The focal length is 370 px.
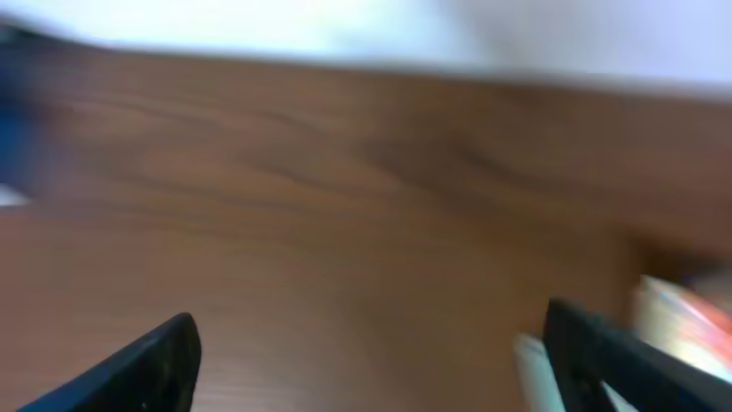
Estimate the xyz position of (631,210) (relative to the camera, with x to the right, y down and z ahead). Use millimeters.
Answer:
(210, 4, 287)

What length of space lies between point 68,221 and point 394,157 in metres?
0.261

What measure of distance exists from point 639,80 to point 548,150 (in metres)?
0.097

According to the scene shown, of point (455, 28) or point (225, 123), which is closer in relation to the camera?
point (455, 28)

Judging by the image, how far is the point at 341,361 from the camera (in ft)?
0.863

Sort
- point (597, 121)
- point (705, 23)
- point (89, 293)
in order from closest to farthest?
point (705, 23), point (89, 293), point (597, 121)

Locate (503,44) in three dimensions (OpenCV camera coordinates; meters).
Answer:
(0.104, -0.118, 0.272)

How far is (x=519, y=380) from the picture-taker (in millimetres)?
259

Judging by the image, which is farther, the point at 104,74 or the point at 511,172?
the point at 104,74

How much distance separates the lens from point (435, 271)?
278 mm

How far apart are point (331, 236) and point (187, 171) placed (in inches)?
5.06

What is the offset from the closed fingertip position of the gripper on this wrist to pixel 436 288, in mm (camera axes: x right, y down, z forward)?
(55, 28, 180)

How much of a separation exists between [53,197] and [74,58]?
125 millimetres

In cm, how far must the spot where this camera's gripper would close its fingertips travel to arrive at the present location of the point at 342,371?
18.7

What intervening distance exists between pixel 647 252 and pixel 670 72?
0.143 m

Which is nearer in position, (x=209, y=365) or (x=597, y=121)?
(x=209, y=365)

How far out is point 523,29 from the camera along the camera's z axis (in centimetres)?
25.6

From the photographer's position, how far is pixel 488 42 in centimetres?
27.2

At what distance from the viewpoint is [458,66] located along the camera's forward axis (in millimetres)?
307

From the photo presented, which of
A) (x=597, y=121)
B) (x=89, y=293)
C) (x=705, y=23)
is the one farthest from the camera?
(x=597, y=121)

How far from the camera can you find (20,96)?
0.313 metres

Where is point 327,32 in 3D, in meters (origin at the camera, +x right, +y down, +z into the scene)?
(-0.026, -0.129, 0.277)

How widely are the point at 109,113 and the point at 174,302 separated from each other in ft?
0.557

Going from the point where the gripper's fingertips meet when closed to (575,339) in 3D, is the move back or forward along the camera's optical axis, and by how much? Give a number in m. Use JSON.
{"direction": "back", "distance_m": 0.019}

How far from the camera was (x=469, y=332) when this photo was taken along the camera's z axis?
267 millimetres

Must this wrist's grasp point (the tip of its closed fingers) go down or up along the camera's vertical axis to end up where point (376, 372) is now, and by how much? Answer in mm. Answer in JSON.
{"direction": "down", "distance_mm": 84}

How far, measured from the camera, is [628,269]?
0.277m
